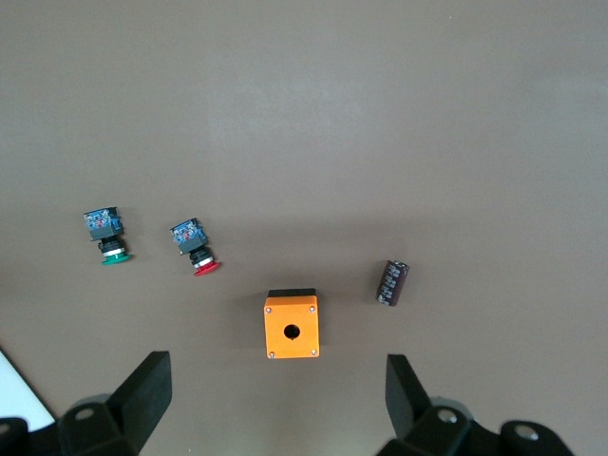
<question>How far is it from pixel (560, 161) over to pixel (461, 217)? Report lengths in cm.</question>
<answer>15.7 centimetres.</answer>
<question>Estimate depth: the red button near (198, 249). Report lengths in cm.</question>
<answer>51.9 centimetres.</answer>
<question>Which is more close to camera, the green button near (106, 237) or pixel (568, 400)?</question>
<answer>The green button near (106, 237).</answer>
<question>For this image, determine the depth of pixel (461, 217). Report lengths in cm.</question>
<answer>53.1 centimetres.</answer>
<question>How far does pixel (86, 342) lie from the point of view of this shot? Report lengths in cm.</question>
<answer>56.7 centimetres.</answer>
